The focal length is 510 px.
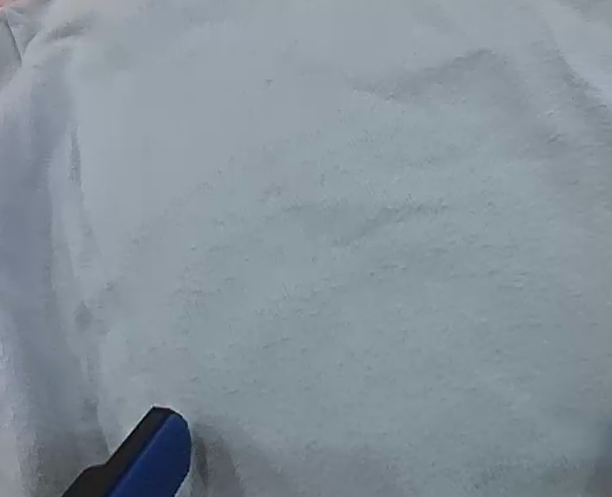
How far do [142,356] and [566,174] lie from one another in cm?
12.5

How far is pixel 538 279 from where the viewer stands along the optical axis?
11.2cm

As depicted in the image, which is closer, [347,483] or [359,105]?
[347,483]

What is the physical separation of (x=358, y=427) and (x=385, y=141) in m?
0.076

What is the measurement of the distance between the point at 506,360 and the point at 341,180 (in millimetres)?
63

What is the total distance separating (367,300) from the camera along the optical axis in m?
0.122

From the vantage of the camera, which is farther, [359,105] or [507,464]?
[359,105]

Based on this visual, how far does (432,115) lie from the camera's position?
0.138 metres

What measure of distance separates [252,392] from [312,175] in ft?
0.195

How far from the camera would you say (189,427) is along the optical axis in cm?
12.2

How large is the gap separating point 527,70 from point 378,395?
10.3cm

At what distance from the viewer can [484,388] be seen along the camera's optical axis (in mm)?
106

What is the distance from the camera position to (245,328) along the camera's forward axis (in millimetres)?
128

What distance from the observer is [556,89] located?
0.130m

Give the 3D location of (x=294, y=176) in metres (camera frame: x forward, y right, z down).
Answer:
(0.140, -0.003, -0.020)

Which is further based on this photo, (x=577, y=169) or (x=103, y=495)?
(x=577, y=169)

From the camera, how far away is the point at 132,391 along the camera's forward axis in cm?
13.1

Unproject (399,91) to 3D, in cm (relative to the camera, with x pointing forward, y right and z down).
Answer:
(14.4, 2.6, -4.7)

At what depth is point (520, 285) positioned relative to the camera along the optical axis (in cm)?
11.3

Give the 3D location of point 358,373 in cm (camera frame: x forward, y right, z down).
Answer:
(11.5, 1.2, 2.9)

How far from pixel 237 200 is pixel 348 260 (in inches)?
1.48
